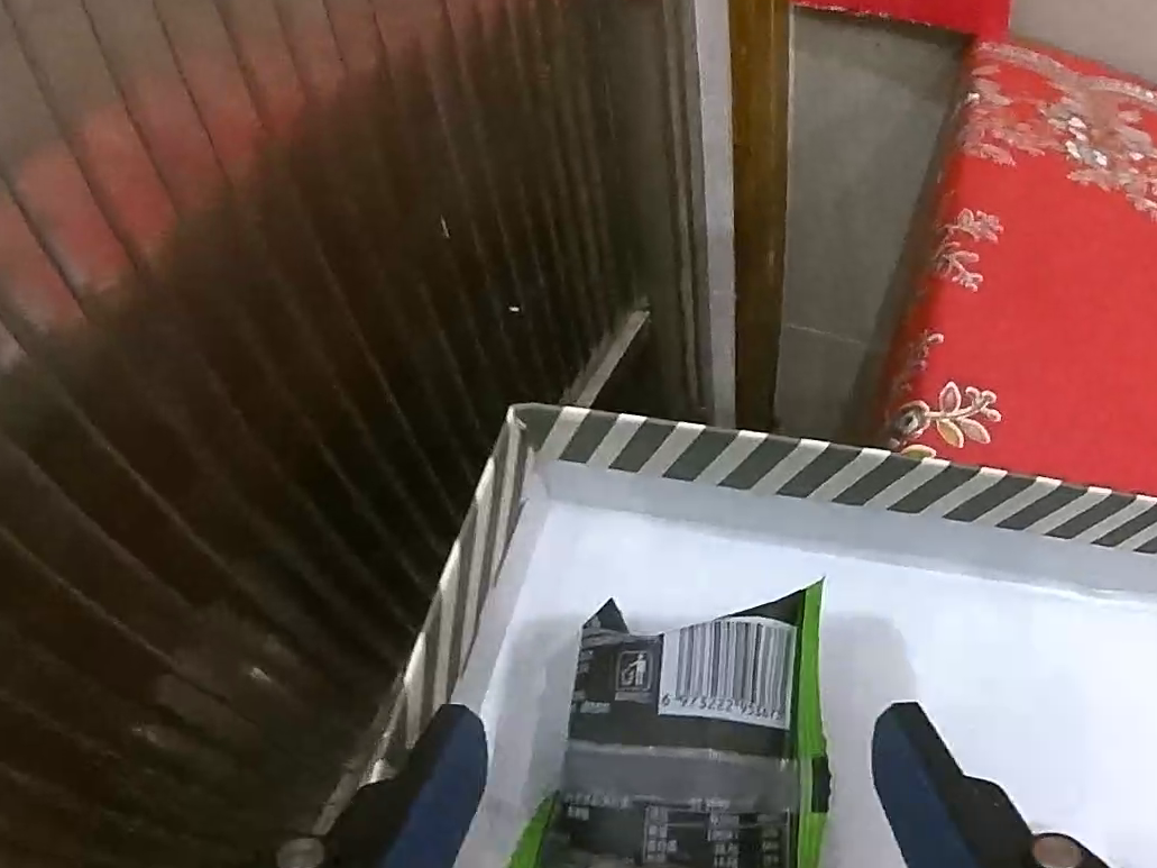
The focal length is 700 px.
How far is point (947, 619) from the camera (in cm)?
15.0
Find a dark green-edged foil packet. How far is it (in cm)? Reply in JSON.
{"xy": [696, 771], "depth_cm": 10.9}
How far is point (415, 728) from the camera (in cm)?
11.7
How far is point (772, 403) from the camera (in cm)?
87.1
